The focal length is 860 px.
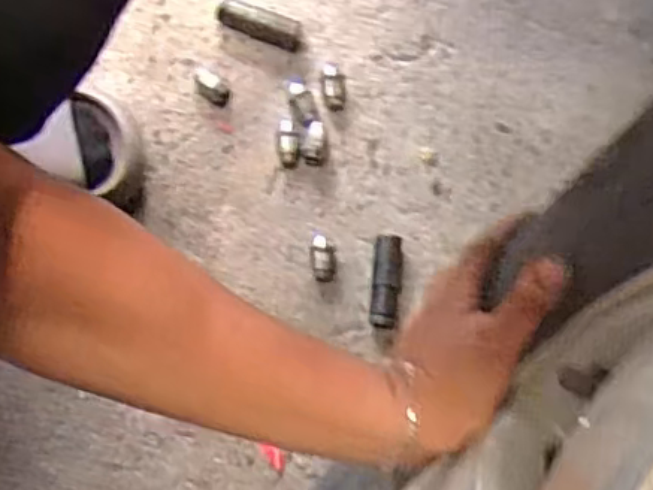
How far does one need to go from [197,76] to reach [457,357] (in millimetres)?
421

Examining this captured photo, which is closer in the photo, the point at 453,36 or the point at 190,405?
the point at 190,405

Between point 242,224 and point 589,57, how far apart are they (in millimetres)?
349

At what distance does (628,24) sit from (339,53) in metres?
0.265

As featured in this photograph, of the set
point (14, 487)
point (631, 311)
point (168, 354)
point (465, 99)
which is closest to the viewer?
point (631, 311)

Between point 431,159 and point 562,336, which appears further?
point 431,159

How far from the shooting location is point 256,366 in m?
0.423

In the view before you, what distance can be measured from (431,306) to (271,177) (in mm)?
296

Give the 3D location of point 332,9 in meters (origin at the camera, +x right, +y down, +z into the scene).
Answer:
(0.005, -0.217, 0.796)

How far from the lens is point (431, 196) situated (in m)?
0.769

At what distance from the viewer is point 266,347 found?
1.391 ft

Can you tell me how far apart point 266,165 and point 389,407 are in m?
0.369

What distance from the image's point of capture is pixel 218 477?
0.715 metres

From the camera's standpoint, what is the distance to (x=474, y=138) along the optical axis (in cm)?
77.7

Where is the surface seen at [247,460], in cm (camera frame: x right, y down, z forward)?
(-6.6, 18.0, 72.0)

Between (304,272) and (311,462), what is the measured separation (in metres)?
0.160

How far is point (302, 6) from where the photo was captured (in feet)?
2.620

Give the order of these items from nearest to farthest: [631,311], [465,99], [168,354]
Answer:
1. [631,311]
2. [168,354]
3. [465,99]

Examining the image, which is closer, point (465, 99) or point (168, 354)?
point (168, 354)

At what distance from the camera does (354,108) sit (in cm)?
78.2

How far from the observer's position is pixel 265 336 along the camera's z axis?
0.426 m

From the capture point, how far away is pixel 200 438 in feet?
2.374

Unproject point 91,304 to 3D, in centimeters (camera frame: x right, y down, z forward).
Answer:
(-10.8, 2.7, 39.5)
